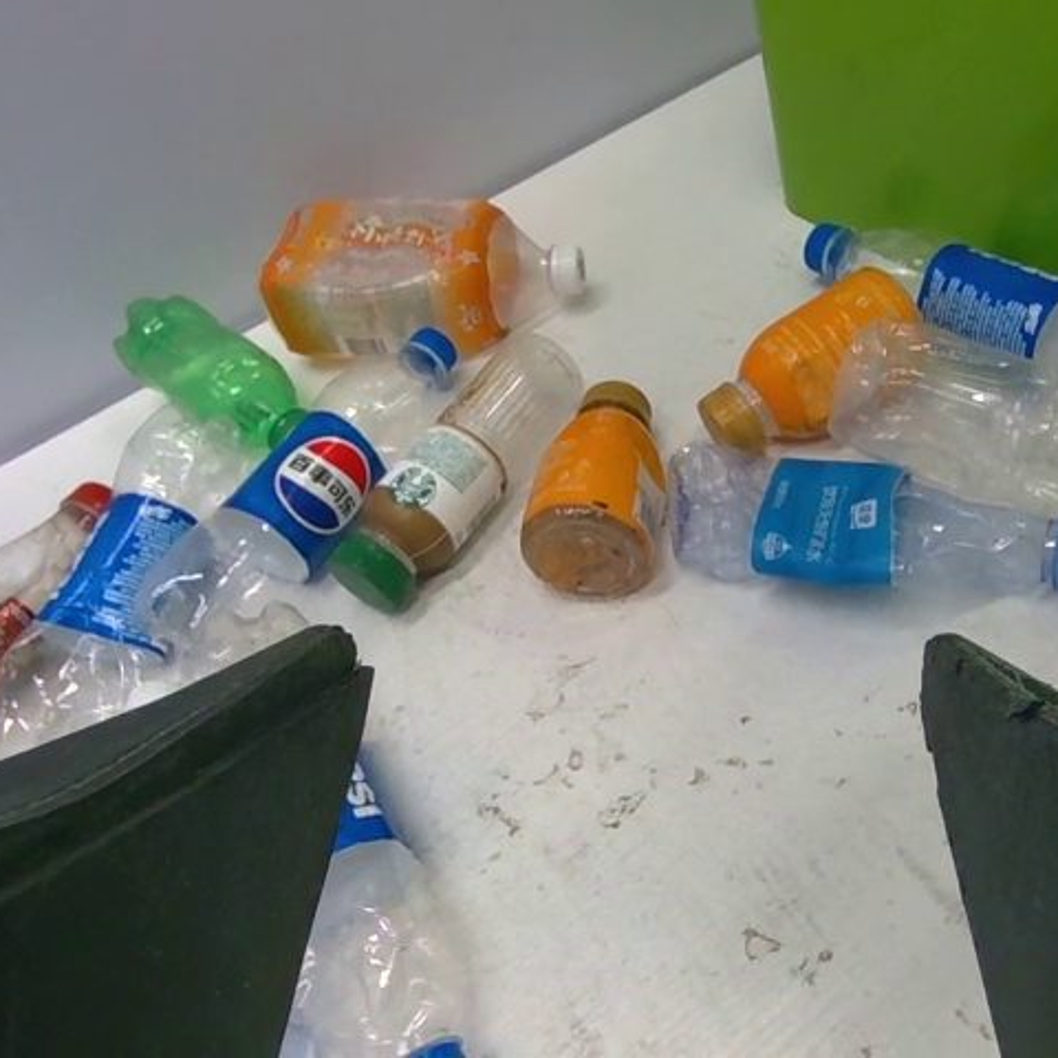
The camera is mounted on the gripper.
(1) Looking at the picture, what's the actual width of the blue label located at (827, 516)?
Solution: 2.4 inches
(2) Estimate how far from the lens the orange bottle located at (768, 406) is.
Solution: 19.2 inches
